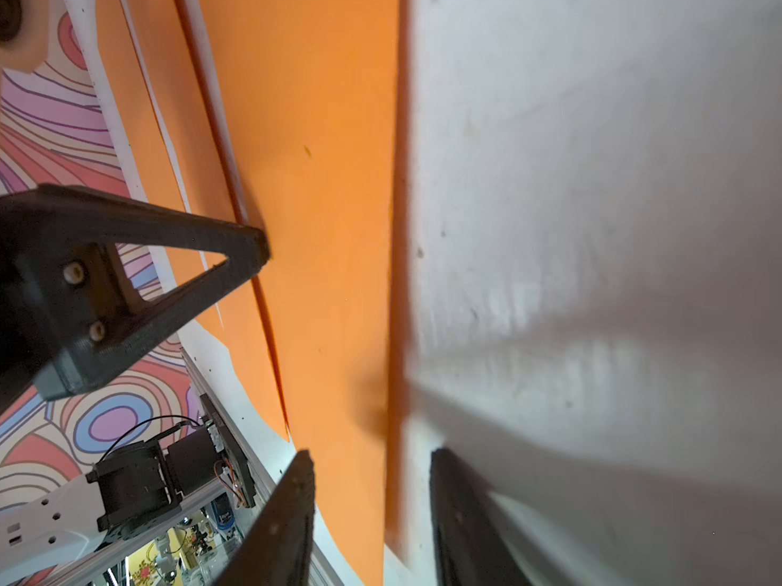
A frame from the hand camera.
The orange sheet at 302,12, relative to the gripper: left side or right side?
Left.
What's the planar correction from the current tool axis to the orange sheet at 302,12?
Left: 1.8 centimetres / up: 10.0 centimetres.
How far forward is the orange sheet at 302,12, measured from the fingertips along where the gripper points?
3.3 centimetres.
